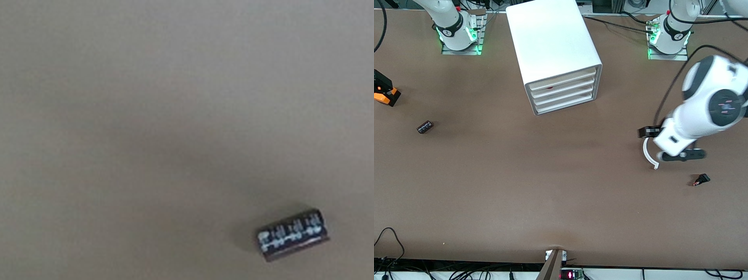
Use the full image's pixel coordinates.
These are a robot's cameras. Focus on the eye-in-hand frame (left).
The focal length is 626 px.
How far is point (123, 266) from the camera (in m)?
0.58
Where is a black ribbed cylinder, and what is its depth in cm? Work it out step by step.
Position in the image: (293, 232)
Edge pixels: (256, 246), (325, 222)
Span in pixels = sqrt((325 - 256)**2 + (246 - 222)**2) = 73 px
Physical span ~ 6.5 cm
Depth = focal length * physical span / span in pixels = 626 * 6.5 / 73 = 55.7 cm
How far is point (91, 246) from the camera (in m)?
0.58
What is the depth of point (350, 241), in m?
0.58
